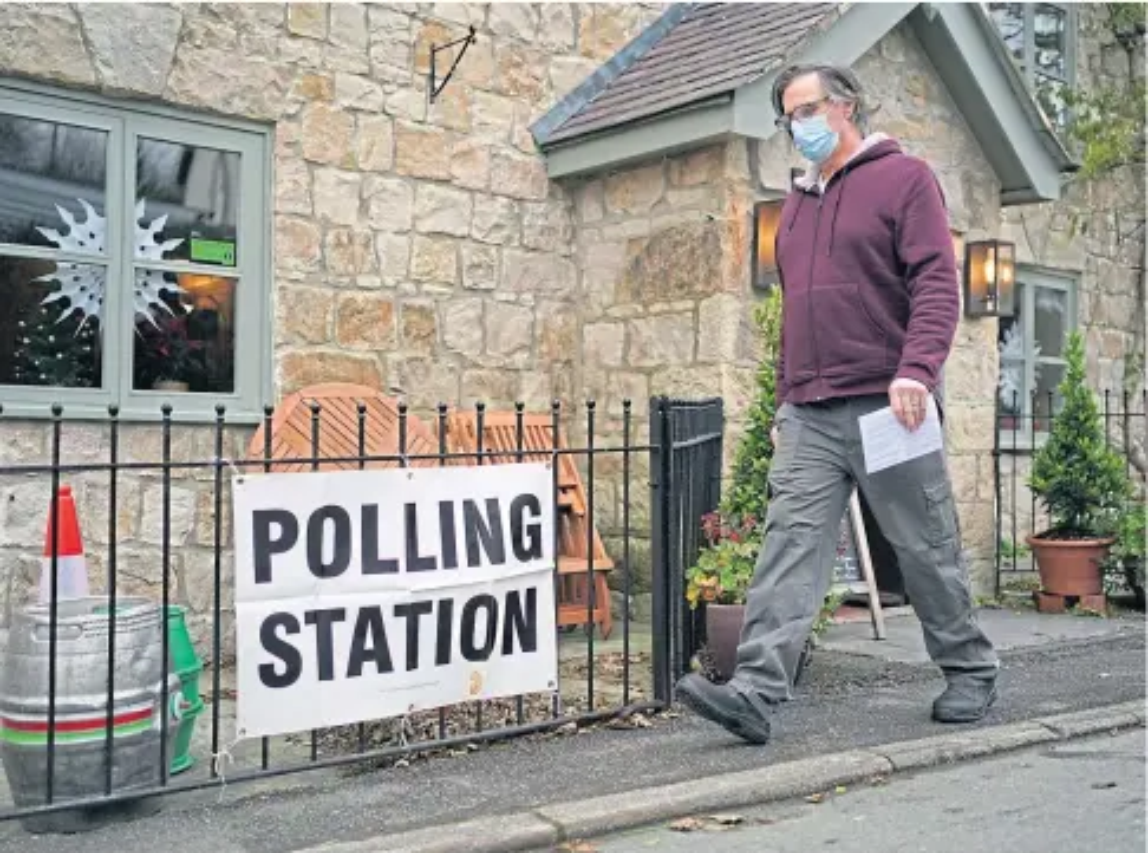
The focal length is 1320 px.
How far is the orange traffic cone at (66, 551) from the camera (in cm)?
406.2
